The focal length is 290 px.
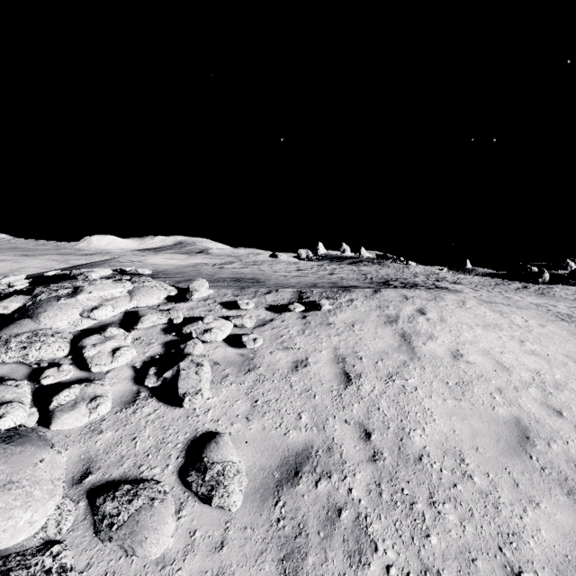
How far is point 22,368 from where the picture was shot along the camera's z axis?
576 centimetres

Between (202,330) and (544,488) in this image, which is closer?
(544,488)

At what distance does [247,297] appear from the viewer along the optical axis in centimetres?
965

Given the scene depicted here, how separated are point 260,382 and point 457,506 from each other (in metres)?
3.55

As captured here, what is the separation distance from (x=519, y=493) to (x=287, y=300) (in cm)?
702

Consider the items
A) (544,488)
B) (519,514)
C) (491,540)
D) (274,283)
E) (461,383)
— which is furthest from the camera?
(274,283)

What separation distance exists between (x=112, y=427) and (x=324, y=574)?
11.9 feet

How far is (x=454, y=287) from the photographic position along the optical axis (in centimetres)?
1998

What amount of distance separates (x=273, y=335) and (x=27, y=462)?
16.3 ft

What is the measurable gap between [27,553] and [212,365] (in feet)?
11.7

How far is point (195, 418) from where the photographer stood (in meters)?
4.84

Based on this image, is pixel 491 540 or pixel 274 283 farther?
pixel 274 283

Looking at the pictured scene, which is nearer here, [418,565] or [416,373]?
[418,565]

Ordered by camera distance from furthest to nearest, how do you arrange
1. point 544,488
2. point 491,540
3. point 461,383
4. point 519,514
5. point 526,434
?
point 461,383 → point 526,434 → point 544,488 → point 519,514 → point 491,540

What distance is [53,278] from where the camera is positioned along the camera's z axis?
11.4 metres

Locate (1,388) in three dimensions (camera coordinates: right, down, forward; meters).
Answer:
(-4.82, 1.69, 4.85)

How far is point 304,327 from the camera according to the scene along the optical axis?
26.4 ft

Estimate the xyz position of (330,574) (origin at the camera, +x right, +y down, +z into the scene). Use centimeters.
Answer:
(46, 305, 307)

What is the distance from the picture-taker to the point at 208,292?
28.9 ft

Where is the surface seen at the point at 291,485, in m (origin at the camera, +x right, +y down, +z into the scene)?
(0.04, 2.68, 3.91)

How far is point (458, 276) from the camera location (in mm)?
33688

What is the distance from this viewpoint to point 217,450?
4168 mm

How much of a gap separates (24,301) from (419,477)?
996cm
